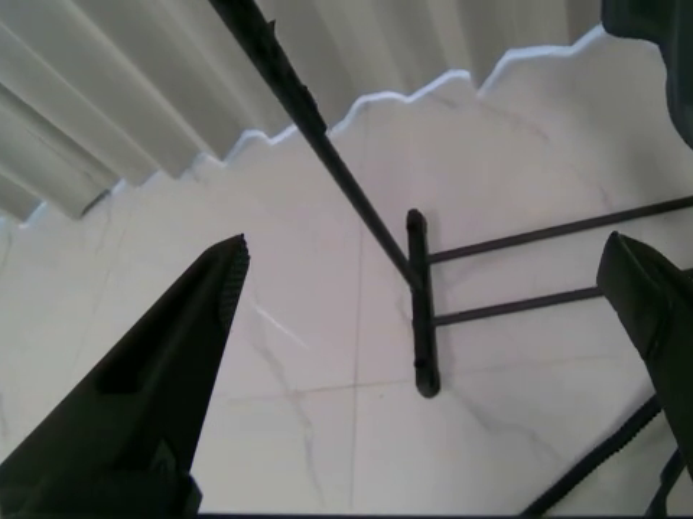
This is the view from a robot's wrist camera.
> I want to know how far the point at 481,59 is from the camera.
115.1 centimeters
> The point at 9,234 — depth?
175.4 centimeters
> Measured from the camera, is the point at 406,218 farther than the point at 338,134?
no
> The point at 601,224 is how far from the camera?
84.3 centimeters
